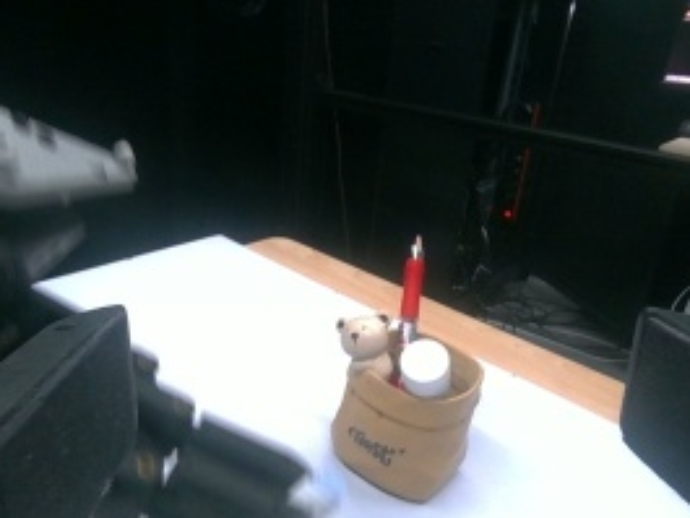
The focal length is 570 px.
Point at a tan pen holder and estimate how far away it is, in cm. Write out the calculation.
Position in the image: (397, 430)
Edges: (344, 391), (464, 436)
Size in the image = √((464 − 344)² + (436 − 391)²) = 128 px
Physical size ≈ 7.2 cm
Distance = focal length × physical size ÷ size in the image = 570 × 7.2 ÷ 128 = 32.1 cm
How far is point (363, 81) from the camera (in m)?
1.46
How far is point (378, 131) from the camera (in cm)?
147.7
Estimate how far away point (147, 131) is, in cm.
131.2
